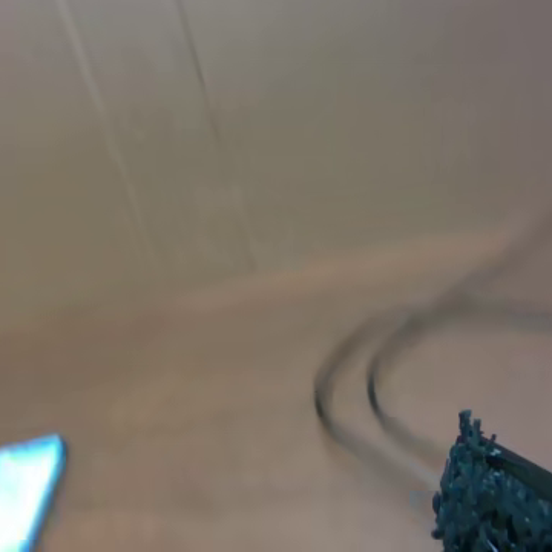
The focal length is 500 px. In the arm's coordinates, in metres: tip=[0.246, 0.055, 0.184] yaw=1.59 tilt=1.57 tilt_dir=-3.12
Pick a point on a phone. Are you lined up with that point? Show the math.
Phone: pixel (3, 511)
Going straight down, the gripper lands: below the picture
Offset right in the picture ≈ -0.232 m
Offset up in the picture ≈ 0.202 m
Picture right, in the arm's axes = (cos(yaw), sin(yaw)) = (cos(1.59), sin(1.59)) = (-0.019, 1.000)
Picture up, in the arm's axes = (-sin(yaw), cos(yaw)) = (-1.000, -0.019)
Move = offset right × picture right + offset up × picture up = -0.232 × (-0.019, 1.000) + 0.202 × (-1.000, -0.019) = (-0.198, -0.236) m
Target = tip + move = (0.246, 0.055) + (-0.198, -0.236) = (0.048, -0.181) m
Distance to move = √((-0.198)² + (-0.236)²) = 0.308 m
Lined up (within 0.02 m)? 0.308 ≥ 0.02, so no
